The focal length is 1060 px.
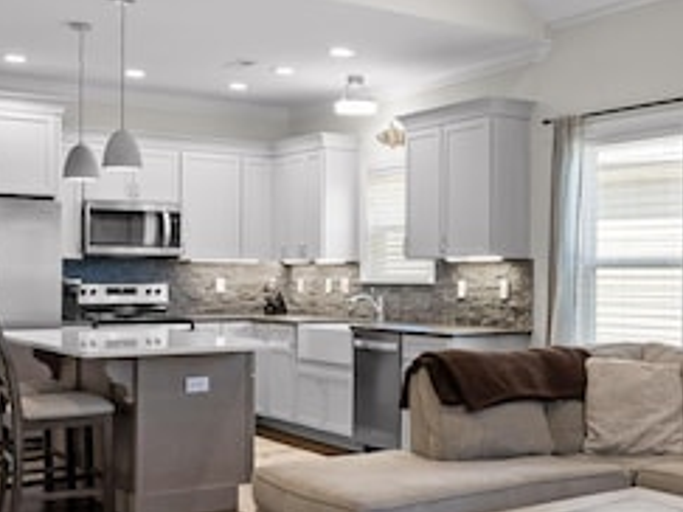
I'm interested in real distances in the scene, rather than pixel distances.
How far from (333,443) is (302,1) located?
3.26 m

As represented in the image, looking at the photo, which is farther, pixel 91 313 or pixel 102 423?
pixel 91 313

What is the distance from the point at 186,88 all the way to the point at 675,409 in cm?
532

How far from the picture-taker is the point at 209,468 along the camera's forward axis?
5.79m

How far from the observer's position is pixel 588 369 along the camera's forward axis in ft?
16.2

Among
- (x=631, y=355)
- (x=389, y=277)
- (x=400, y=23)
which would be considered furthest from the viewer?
(x=389, y=277)

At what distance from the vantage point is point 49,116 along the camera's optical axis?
318 inches

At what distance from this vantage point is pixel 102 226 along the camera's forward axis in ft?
28.5

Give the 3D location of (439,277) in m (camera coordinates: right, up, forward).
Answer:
(0.73, -0.15, 7.67)

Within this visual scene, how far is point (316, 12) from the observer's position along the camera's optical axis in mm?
6063

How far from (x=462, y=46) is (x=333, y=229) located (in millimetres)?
2322

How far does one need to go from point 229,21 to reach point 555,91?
78.4 inches

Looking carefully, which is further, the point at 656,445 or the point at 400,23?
the point at 400,23

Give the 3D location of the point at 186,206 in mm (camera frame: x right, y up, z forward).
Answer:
(-1235, 401, 9049)

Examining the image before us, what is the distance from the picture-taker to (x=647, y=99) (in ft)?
19.0

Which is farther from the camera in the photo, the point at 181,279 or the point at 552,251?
the point at 181,279

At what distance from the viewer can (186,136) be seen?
9086 mm

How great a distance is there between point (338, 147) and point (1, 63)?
2.48m

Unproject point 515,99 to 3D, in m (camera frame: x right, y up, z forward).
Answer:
(1.12, 1.00, 6.73)

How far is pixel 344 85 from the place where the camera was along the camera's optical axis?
325 inches

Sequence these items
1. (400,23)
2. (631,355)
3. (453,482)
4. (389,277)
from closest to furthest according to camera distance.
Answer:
1. (453,482)
2. (631,355)
3. (400,23)
4. (389,277)

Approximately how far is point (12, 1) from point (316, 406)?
3362 mm

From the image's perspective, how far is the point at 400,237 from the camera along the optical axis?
8.22 m
